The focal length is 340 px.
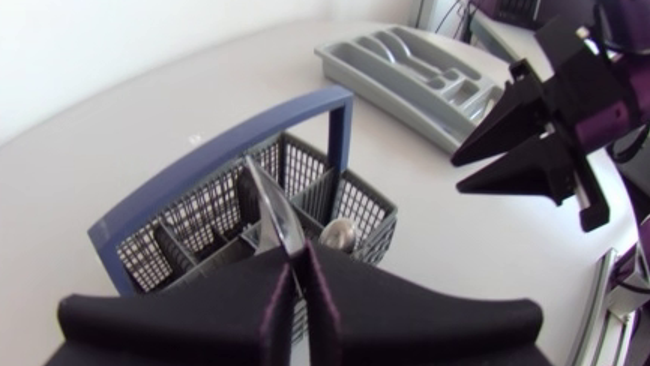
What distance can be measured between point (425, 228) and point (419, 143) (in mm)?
174

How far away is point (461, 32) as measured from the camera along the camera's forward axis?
137.3 cm

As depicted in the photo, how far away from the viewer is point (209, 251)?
34.0 centimetres

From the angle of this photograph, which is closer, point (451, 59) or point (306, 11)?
point (451, 59)

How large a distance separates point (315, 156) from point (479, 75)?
528 mm

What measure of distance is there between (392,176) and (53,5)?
653 millimetres

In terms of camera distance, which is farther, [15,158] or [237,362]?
[15,158]

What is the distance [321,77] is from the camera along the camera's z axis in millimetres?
660

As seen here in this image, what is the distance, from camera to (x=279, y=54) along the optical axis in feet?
2.340

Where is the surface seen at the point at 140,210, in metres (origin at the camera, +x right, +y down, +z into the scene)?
(-0.094, 0.016, 0.156)

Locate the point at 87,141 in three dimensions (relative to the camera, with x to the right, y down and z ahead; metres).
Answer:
(-0.399, -0.064, 0.471)

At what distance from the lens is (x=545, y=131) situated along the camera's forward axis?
0.220 m

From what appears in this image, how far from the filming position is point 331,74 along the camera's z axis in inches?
25.14

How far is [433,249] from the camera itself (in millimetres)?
412

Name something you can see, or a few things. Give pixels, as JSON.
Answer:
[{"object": "grey moulded organizer", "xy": [412, 65]}]

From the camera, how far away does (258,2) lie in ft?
2.462

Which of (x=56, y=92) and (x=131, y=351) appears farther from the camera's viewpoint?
(x=56, y=92)

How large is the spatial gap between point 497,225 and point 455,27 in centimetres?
131.4
